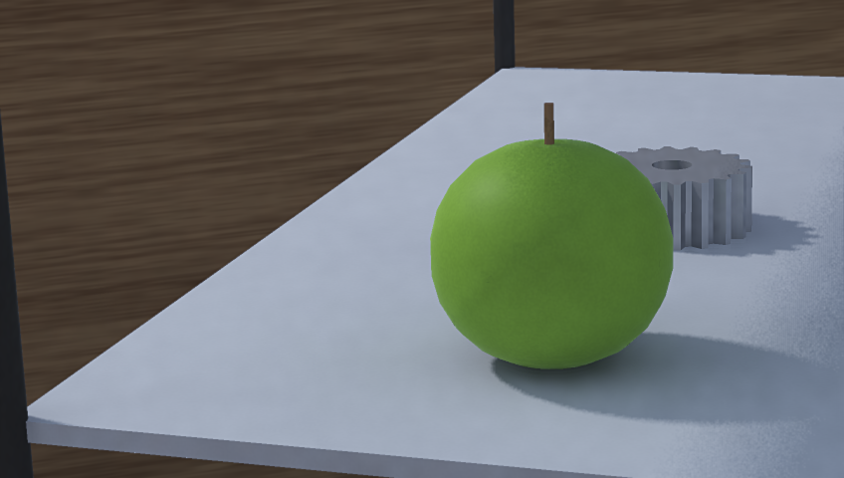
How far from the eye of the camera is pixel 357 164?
42.29 inches

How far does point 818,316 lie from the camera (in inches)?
21.39

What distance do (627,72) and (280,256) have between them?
29.6 centimetres

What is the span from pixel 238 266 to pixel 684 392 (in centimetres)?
16.8

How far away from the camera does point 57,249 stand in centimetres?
103.6

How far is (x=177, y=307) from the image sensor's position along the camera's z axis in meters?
0.569

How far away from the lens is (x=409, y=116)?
3.530ft

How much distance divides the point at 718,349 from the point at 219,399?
0.421ft

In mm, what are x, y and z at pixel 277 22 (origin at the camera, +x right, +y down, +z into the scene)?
(-74, -111, 1041)

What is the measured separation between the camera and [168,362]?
523 mm

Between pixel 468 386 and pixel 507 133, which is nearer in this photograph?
pixel 468 386

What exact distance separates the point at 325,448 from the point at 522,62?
0.645 m

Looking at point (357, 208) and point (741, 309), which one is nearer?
point (741, 309)

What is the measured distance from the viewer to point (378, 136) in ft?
3.523

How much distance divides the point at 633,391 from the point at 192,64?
581 millimetres

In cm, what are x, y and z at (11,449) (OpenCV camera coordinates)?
(-9.8, 5.0, 48.4)

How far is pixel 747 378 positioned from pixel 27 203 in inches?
23.59

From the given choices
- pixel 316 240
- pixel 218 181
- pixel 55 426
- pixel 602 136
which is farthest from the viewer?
pixel 218 181

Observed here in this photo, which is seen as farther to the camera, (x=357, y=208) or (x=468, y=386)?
(x=357, y=208)

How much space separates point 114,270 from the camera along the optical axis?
1.048 m

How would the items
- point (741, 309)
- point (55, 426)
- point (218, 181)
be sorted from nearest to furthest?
point (55, 426)
point (741, 309)
point (218, 181)

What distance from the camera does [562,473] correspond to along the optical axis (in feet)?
1.462

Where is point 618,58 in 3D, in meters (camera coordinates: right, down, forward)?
(0.107, -0.098, 1.104)
